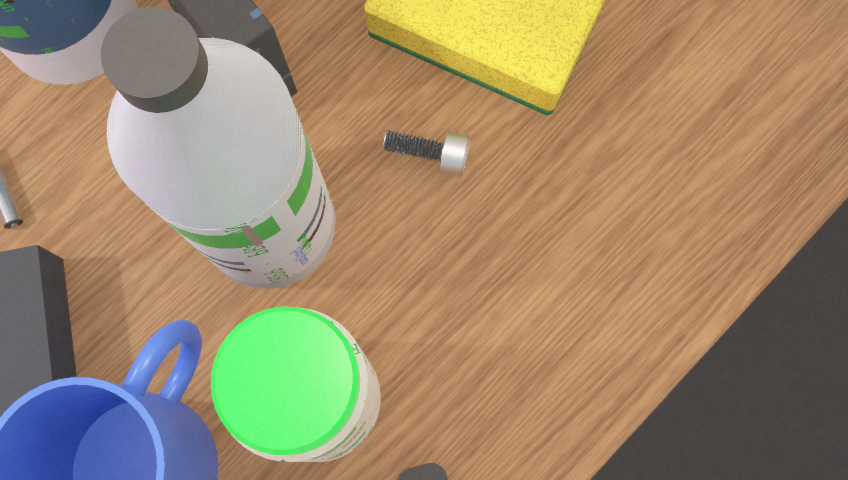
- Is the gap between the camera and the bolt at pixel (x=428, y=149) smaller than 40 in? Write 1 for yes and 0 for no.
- 1
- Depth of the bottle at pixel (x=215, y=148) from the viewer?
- Somewhere near 13.2 in.
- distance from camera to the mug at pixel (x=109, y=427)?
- It's roughly 19.2 in from the lens.
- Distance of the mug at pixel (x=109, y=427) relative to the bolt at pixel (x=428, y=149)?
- Approximately 8.3 in.
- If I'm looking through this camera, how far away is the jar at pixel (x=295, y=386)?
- Depth: 14.8 in.
